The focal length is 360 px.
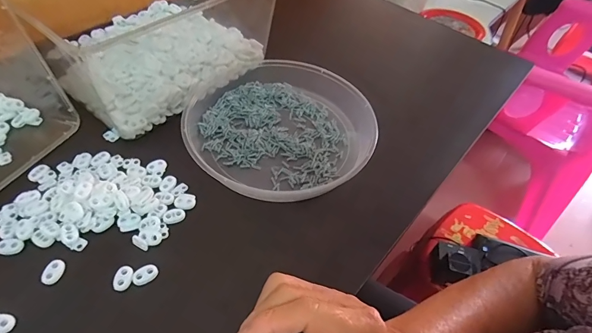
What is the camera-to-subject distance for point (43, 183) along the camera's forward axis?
1.296 feet

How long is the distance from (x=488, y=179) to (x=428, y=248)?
1.000m

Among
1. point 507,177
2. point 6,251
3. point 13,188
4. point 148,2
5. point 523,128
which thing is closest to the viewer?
point 6,251

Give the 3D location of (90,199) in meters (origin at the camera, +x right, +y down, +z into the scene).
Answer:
(-0.212, 0.034, 0.369)

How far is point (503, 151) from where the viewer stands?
1516 mm

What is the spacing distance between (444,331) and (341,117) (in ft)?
0.987

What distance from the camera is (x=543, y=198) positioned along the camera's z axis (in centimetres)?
122.8

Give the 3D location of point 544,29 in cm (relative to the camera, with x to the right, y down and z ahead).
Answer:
(88.8, -48.9, 127.8)

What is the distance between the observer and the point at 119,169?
0.414 meters

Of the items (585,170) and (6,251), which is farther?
(585,170)

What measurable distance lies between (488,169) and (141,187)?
1536 mm

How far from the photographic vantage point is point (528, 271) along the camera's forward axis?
331 millimetres

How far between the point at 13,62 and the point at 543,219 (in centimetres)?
154.6

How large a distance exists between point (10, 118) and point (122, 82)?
0.139 metres

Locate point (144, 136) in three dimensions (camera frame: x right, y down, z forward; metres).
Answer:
(-0.193, -0.038, 0.455)

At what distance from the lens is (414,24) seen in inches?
29.14

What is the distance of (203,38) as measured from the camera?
52.7cm

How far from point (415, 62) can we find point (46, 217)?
2.404ft

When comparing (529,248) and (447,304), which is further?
(529,248)

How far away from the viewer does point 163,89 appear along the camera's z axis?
453mm

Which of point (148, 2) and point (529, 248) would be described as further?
point (529, 248)

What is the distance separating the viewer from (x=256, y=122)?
1.581 ft

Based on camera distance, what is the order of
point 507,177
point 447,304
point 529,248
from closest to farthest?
point 447,304
point 529,248
point 507,177
